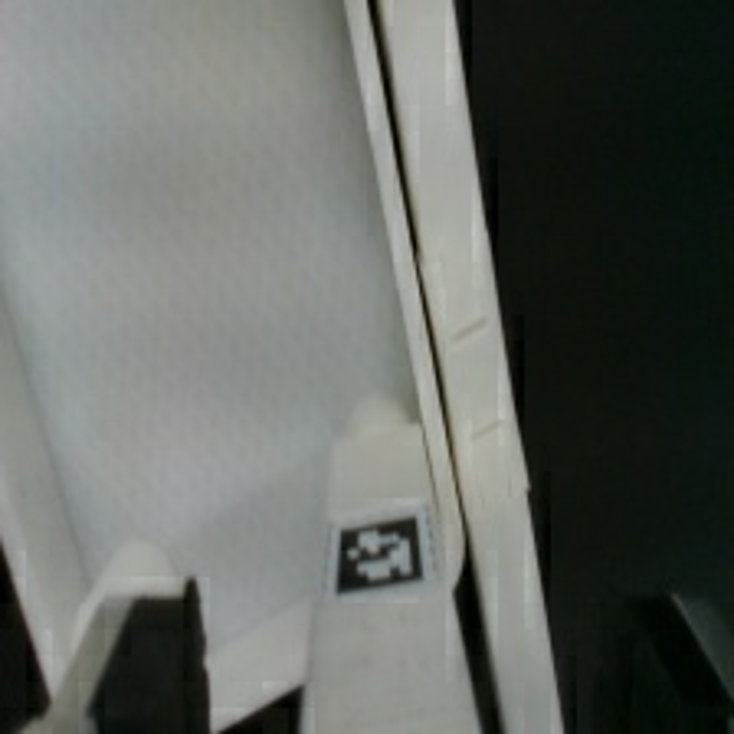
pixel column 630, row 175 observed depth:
19 cm.
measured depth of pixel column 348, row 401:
20 cm.
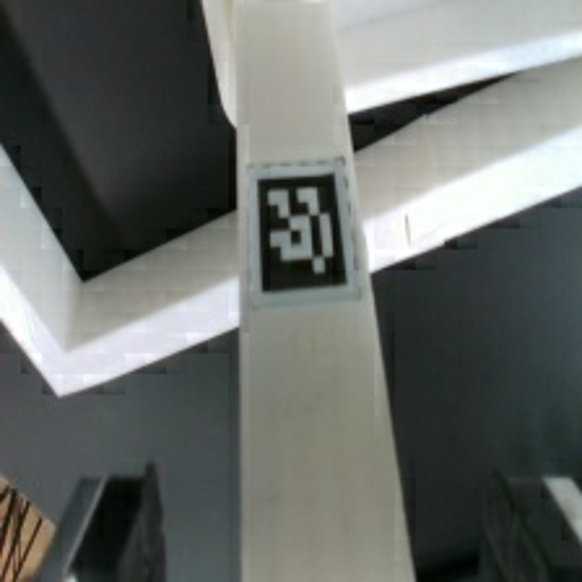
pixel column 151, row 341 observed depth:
22 cm.
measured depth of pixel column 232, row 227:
22 cm.
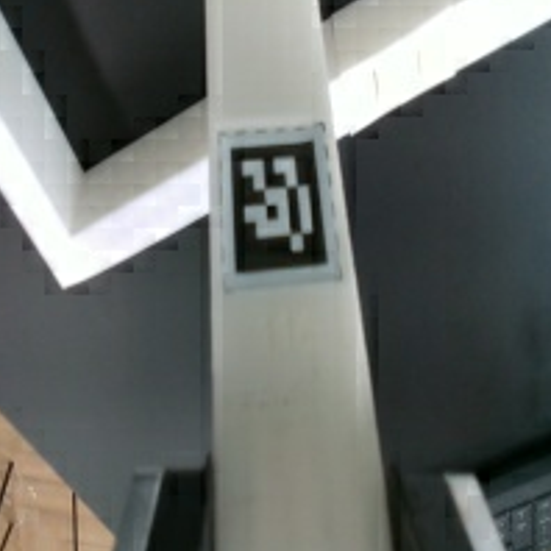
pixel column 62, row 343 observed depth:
32 cm.
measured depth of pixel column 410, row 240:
30 cm.
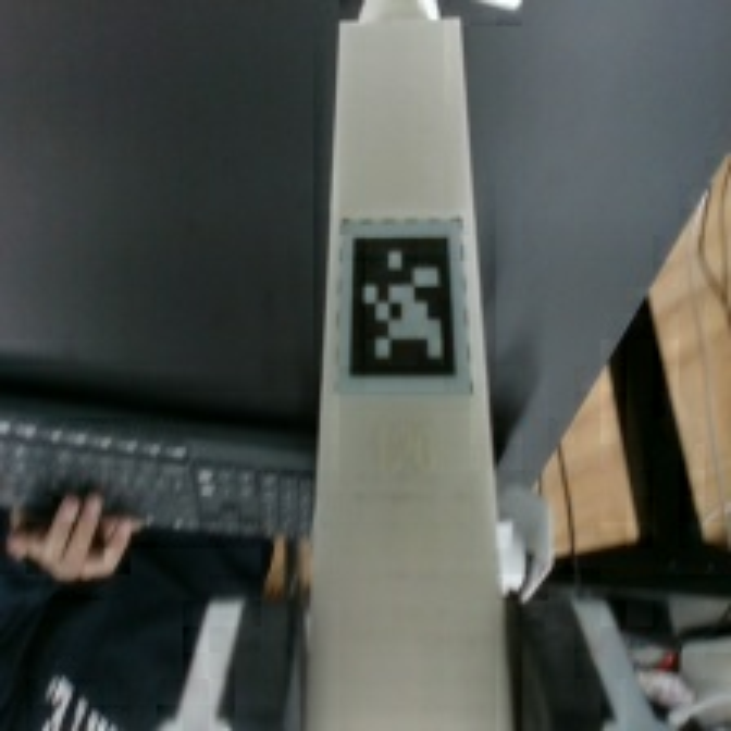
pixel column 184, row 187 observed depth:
33 cm.
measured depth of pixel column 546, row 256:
37 cm.
